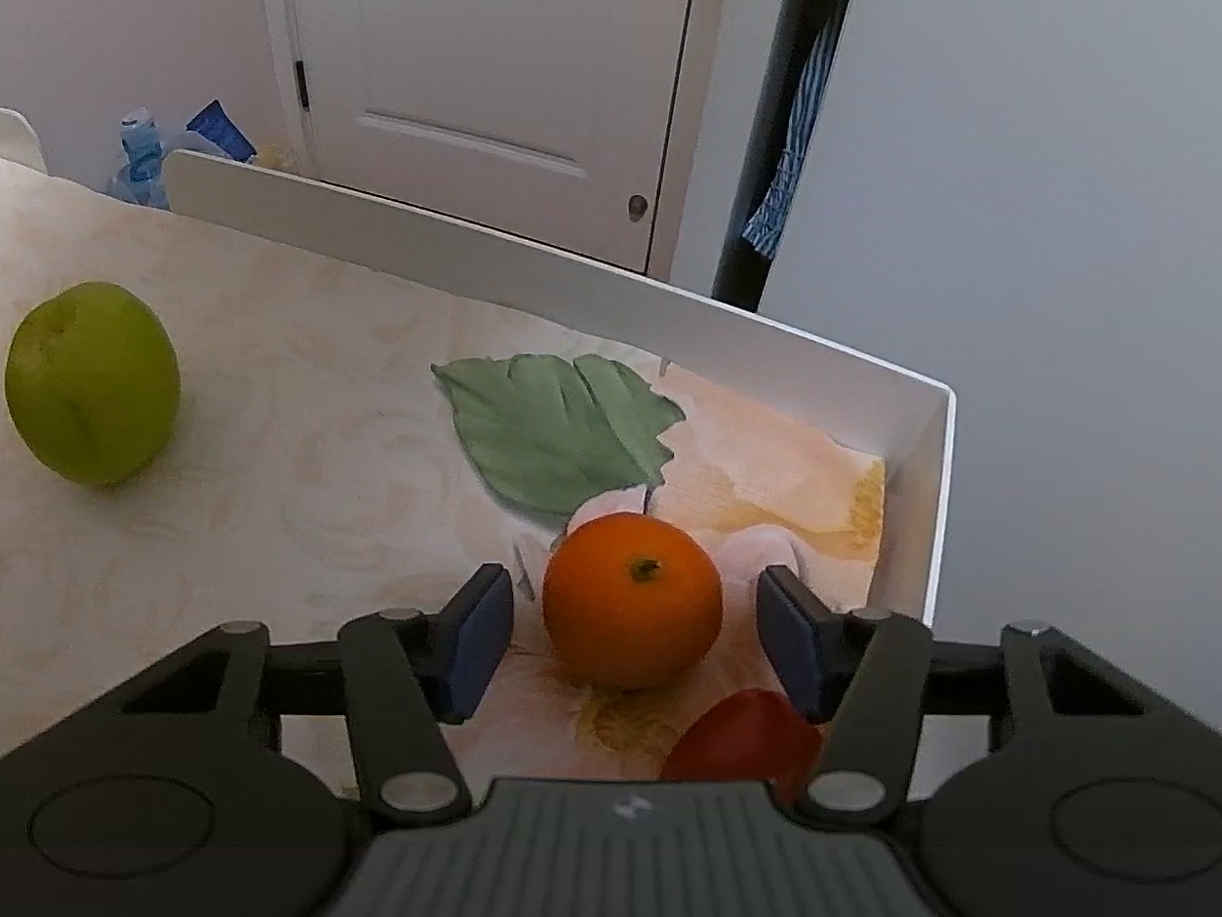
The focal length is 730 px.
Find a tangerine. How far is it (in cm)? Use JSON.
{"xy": [633, 615], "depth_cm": 14.1}
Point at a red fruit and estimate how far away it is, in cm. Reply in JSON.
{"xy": [743, 737], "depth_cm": 12.9}
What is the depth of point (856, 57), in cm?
18.7
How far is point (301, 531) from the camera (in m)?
0.17
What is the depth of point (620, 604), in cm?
14.2
